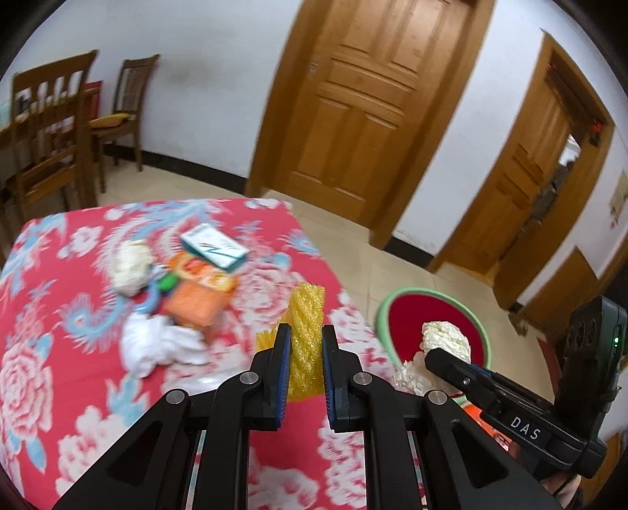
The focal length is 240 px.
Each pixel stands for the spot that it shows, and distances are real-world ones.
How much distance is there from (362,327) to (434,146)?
1.215 m

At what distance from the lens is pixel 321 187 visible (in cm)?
159.3

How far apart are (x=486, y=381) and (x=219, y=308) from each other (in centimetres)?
22.6

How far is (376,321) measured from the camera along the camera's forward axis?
366 millimetres

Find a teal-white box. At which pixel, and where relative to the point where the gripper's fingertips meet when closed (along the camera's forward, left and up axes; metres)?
(214, 244), offset (0.179, 0.127, 0.066)

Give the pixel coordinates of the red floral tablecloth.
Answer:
(58, 353)

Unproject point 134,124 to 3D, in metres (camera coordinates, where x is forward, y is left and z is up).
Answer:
(1.118, 1.196, 0.985)

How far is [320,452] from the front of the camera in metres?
0.179

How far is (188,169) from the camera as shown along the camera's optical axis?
1.483 meters

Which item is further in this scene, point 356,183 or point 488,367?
point 356,183

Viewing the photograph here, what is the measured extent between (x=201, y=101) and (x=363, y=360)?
1651mm

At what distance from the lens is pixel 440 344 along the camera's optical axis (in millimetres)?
160

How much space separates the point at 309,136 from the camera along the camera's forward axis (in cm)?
140.3

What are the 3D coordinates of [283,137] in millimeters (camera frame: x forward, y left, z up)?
(1410, 162, 852)

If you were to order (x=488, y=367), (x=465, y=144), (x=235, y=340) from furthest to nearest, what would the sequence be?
(x=465, y=144)
(x=488, y=367)
(x=235, y=340)

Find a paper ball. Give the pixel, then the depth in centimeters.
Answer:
(129, 263), 21.4 centimeters

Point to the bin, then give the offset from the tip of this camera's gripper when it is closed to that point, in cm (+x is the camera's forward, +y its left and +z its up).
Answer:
(431, 310), offset (32.8, -25.9, -5.4)

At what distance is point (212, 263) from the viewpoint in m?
0.289

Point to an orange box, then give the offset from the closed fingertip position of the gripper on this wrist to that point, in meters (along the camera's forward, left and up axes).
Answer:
[196,306], offset (0.077, 0.104, 0.000)

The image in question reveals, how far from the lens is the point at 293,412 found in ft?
0.671

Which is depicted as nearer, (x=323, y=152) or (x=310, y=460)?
(x=310, y=460)

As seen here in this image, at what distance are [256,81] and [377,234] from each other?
1.207m

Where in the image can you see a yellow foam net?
(305, 333)
